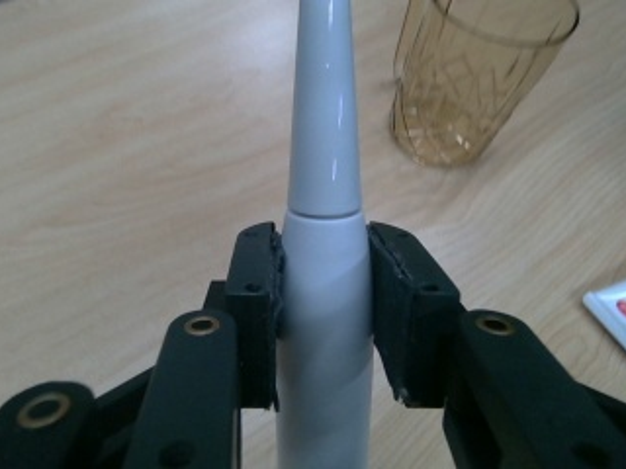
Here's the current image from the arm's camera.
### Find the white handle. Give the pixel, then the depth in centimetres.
[323, 284], 9 cm

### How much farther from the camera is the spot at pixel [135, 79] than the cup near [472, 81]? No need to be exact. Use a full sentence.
Along the optical axis, the spot at pixel [135, 79] is offset behind the cup near [472, 81] by 7 cm.

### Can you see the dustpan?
no

